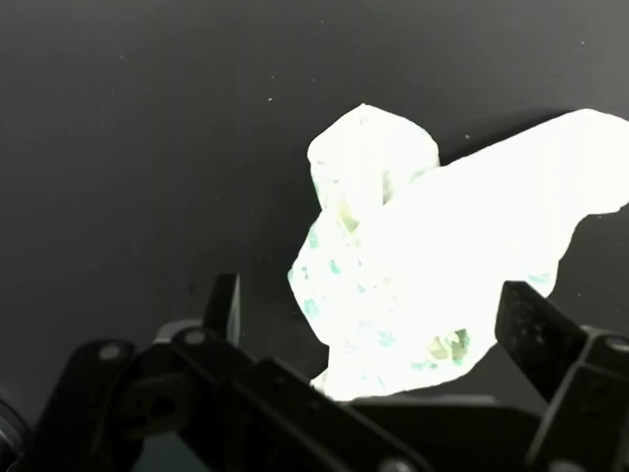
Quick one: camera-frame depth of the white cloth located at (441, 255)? 0.283 metres
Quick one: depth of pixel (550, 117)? 0.292 metres
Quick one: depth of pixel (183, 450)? 0.409 metres
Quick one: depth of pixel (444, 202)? 0.283 metres
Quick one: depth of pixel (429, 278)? 0.283 metres
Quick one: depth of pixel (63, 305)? 0.357 metres
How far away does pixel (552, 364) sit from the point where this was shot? 0.133 metres
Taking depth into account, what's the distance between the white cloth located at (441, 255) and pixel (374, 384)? 0.125 metres
